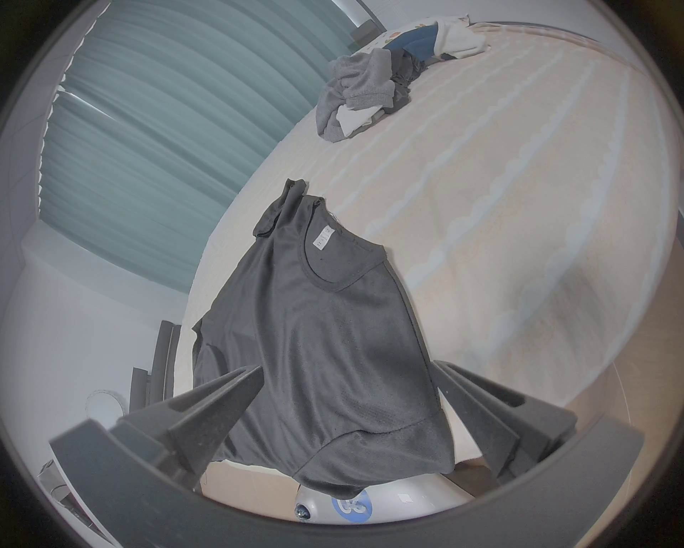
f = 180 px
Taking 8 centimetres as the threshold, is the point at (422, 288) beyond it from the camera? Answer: yes
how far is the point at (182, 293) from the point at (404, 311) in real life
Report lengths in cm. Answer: 292.1 centimetres
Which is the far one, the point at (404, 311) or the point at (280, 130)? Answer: the point at (280, 130)
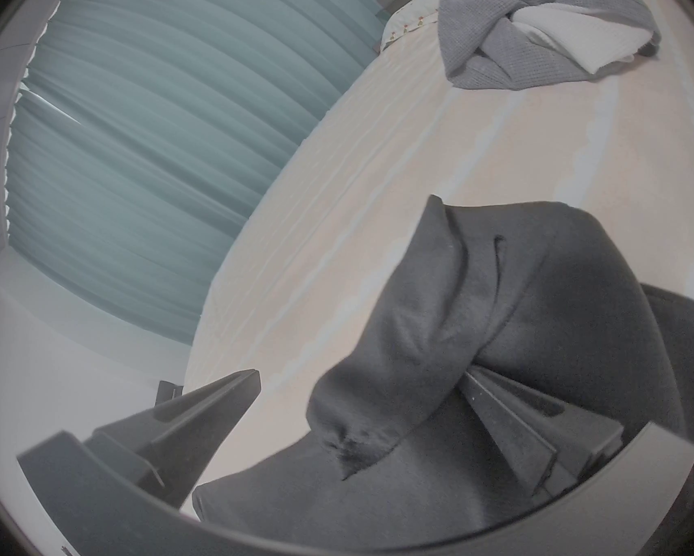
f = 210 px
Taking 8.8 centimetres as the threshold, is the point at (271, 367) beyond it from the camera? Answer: yes
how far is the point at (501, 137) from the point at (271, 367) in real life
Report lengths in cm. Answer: 28.9 centimetres
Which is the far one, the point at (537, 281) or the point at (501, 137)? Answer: the point at (501, 137)
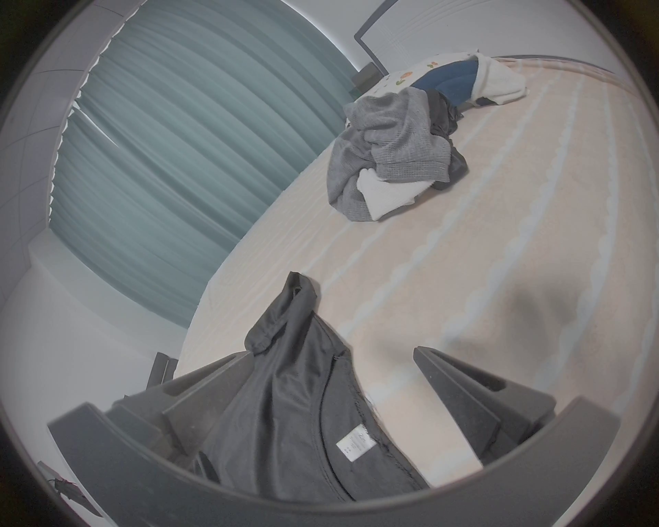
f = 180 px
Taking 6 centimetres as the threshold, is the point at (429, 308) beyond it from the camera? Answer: yes
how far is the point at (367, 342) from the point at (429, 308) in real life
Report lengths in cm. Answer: 6.5 centimetres
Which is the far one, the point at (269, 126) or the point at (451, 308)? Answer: the point at (269, 126)
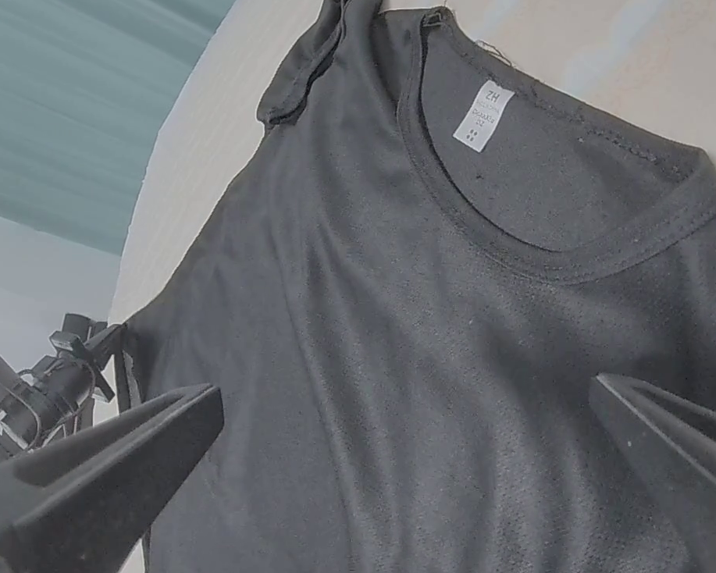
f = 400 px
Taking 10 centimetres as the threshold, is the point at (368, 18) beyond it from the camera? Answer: yes
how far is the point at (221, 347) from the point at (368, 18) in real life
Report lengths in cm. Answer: 28.5 centimetres
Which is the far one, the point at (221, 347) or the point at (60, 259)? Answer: the point at (60, 259)
